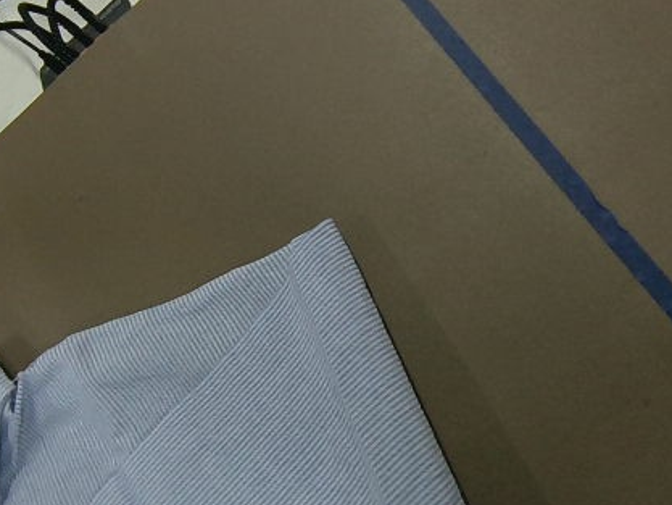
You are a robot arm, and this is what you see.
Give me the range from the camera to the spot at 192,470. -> about 0.368 m
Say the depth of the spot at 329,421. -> about 0.343 m
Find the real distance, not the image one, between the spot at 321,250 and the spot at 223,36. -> about 0.151 m
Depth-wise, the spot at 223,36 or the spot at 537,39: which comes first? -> the spot at 537,39
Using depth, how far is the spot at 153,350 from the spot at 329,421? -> about 0.108 m
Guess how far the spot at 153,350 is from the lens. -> about 0.392 m
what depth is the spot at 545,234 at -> about 0.336 m
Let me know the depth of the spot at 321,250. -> about 0.359 m
